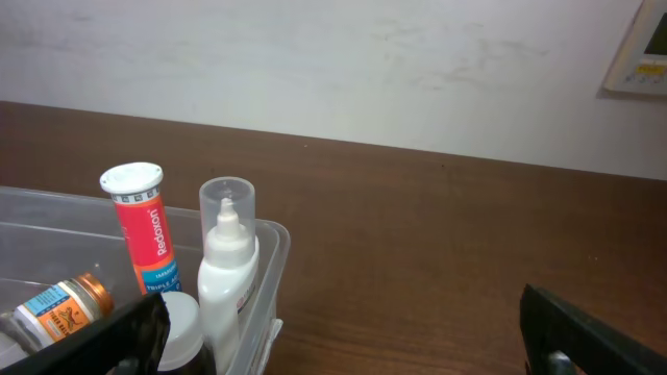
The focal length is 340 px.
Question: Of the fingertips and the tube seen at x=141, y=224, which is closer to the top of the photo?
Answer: The tube seen at x=141, y=224

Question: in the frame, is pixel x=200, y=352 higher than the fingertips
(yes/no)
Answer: No

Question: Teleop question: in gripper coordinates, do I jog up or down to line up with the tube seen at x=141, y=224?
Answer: Down

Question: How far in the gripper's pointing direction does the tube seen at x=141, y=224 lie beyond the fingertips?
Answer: About 4.2 in

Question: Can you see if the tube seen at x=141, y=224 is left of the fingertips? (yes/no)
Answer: Yes

